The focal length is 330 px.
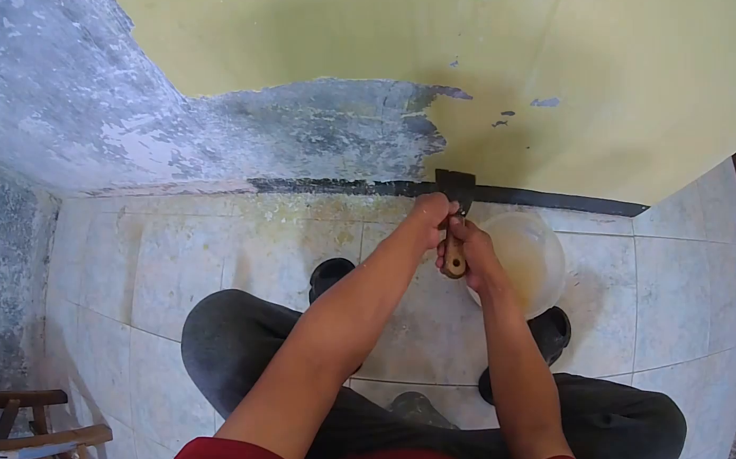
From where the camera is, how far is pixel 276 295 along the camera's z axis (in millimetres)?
792

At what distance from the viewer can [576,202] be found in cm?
70.6

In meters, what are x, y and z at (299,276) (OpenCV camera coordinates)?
(-0.173, 0.118, 0.802)

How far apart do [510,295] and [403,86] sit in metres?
0.323

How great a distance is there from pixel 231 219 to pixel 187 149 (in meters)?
0.285

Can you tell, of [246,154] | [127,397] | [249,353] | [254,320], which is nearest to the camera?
[249,353]

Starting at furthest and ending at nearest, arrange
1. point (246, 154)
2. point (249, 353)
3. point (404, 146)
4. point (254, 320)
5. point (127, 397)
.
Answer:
point (127, 397) > point (246, 154) > point (404, 146) > point (254, 320) > point (249, 353)

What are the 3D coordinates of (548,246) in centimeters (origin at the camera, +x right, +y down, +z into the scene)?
(34.5, 3.3, 55.2)

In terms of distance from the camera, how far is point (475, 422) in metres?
0.663

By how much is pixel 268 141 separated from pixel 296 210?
28.9 cm

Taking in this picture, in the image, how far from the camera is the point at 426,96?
0.430 meters

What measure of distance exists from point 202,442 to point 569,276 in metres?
0.836

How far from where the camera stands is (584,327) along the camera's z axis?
0.662 metres

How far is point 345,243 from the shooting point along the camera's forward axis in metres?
0.814

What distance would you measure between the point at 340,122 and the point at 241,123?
0.180 m

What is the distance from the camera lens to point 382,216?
810 mm

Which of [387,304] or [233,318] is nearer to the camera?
[233,318]

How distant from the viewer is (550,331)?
2.056ft

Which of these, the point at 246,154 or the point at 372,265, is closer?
the point at 372,265

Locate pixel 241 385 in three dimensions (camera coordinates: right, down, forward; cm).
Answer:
(-13.0, 15.7, 28.4)

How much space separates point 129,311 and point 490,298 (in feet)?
3.566

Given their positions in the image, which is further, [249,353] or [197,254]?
[197,254]

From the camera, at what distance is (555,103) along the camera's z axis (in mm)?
380
